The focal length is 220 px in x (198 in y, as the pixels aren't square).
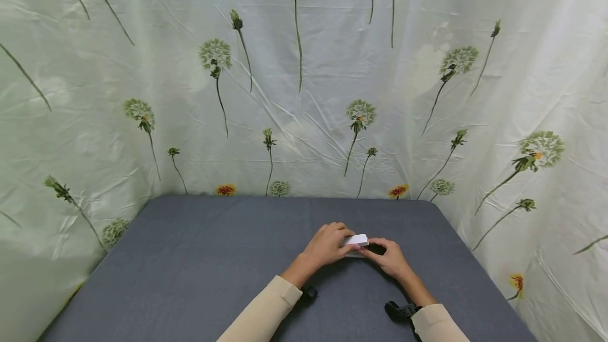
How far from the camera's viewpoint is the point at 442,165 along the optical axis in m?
0.773

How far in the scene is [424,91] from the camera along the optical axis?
2.038 feet

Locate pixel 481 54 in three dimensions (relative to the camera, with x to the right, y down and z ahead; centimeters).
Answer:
(43.9, -32.5, 56.0)

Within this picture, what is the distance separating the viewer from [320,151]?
2.330 feet

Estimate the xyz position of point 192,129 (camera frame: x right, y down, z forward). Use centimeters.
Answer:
(-33.5, -13.5, 64.8)

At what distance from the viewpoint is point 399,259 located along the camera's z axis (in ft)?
1.790

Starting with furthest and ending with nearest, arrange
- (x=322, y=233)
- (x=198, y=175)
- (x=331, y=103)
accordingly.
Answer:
(x=198, y=175), (x=331, y=103), (x=322, y=233)

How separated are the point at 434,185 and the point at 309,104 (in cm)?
57.5

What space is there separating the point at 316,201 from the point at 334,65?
457mm

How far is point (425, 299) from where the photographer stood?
1.526 ft

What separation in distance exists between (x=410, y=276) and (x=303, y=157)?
0.457m

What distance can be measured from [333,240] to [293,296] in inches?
6.26

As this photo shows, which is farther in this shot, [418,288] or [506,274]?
[506,274]

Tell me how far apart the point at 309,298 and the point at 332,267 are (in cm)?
11.0

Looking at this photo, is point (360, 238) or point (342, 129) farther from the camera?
point (342, 129)

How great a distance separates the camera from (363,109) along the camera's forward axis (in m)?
0.621

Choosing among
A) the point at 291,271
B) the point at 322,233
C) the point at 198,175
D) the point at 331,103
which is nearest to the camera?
the point at 291,271

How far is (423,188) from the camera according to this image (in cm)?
86.6

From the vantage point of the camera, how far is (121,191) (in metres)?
0.627

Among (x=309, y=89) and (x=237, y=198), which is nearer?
(x=309, y=89)

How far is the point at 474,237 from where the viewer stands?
631 mm

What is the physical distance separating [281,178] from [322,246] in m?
0.327

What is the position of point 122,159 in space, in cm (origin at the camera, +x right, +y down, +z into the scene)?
(-51.7, -3.6, 62.1)
